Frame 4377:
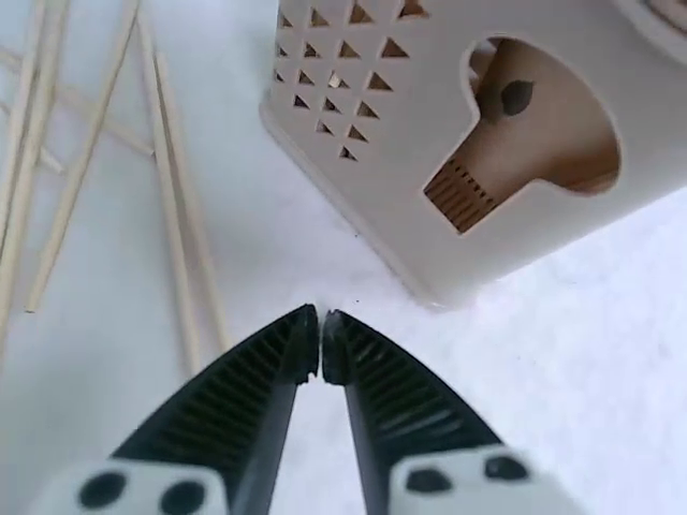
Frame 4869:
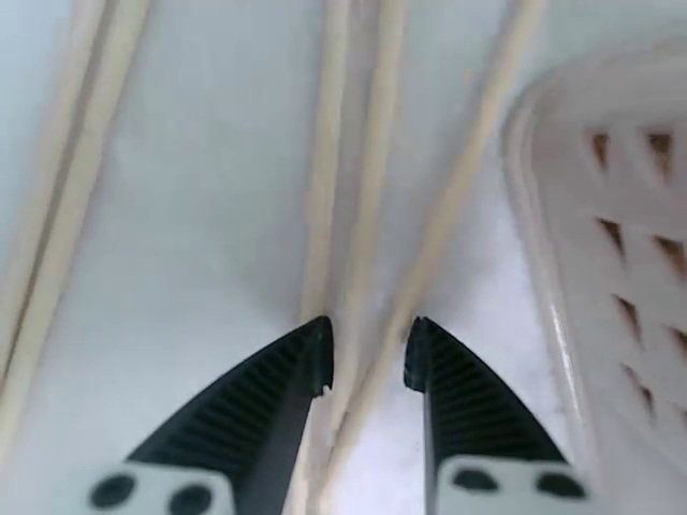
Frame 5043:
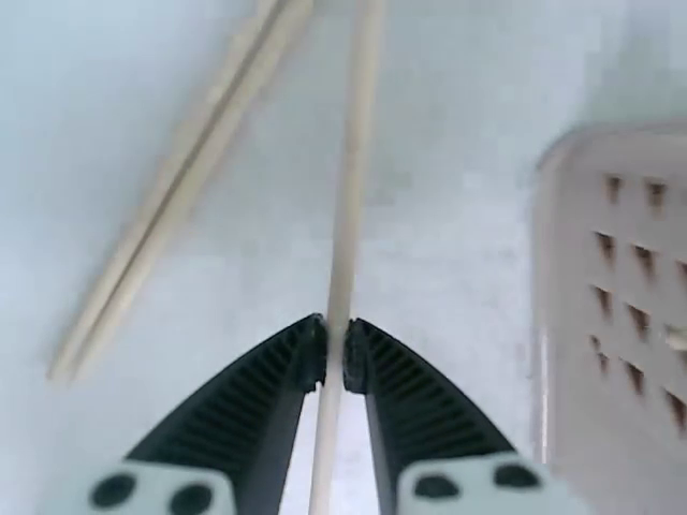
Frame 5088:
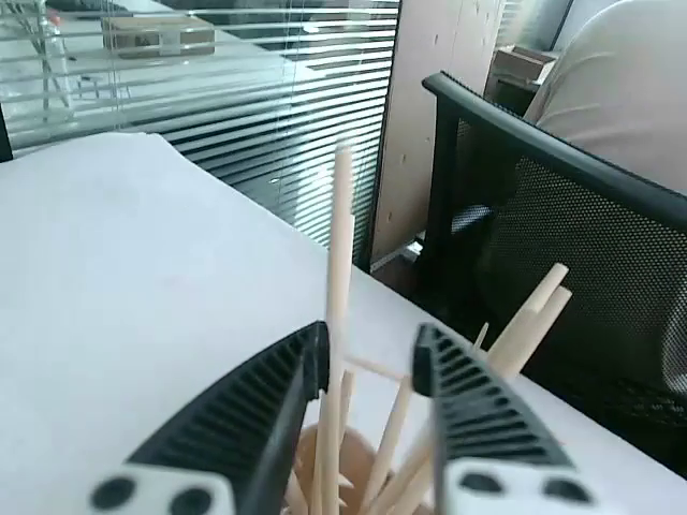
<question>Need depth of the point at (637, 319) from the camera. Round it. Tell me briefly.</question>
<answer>About 55 cm.</answer>
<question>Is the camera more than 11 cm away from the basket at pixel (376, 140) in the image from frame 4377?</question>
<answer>yep</answer>
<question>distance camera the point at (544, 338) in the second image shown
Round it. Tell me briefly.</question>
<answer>Somewhere near 14 cm.</answer>
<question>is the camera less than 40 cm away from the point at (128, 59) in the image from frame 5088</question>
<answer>nope</answer>
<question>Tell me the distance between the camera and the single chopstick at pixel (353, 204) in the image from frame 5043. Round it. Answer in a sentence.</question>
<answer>The single chopstick at pixel (353, 204) in the image from frame 5043 sits about 15 cm away.</answer>
